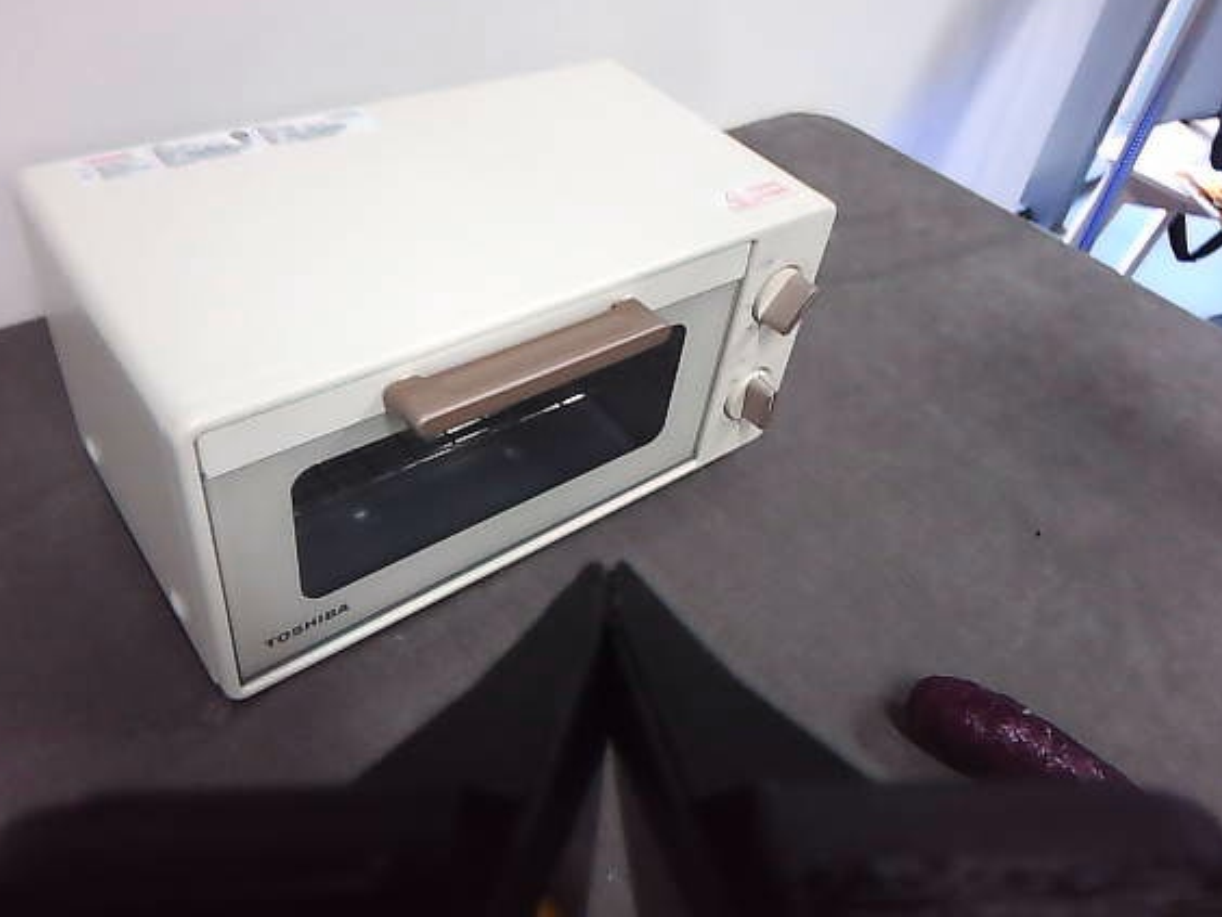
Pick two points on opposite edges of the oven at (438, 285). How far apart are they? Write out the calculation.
Physical size: about 26.6 cm
Edge pixels: (349, 109), (565, 534)
Size in the image = sqrt((565 - 349)^2 + (534 - 109)^2) = 477 px
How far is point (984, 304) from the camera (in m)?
0.863
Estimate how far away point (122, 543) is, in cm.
56.2
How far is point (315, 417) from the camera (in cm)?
38.6
